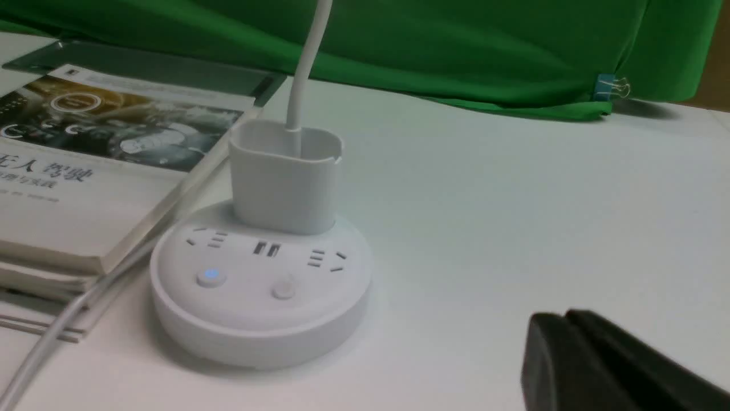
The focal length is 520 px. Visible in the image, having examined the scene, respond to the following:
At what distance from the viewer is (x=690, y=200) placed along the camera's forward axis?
1.614 ft

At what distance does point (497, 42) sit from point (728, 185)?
278mm

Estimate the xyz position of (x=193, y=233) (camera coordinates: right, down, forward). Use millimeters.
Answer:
(-109, 14, 327)

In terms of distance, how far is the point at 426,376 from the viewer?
29.3 cm

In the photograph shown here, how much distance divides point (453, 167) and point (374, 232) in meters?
0.132

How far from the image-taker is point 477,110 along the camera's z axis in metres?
0.593

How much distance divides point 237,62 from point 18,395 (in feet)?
1.325

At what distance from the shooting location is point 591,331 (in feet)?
0.349

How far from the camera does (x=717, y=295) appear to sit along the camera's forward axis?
38.4cm

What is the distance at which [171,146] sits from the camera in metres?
0.402

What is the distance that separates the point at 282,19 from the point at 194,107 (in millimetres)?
153

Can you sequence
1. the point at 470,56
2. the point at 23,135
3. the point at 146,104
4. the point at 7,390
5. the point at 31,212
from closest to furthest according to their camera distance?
the point at 7,390, the point at 31,212, the point at 23,135, the point at 146,104, the point at 470,56

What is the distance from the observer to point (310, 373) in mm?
285

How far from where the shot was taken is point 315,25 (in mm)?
283

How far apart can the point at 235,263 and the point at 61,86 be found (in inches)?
10.89

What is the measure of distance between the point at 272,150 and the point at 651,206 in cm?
35.2

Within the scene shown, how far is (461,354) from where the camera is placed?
1.013 ft

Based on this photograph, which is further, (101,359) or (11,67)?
(11,67)

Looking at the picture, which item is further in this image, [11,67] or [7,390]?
[11,67]

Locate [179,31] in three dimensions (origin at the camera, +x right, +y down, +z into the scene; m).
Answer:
(-0.197, -0.191, 0.553)

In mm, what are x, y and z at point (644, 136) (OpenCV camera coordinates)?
(320, -86, 595)

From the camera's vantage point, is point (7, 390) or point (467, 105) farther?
point (467, 105)

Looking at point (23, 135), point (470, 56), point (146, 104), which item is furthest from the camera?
point (470, 56)
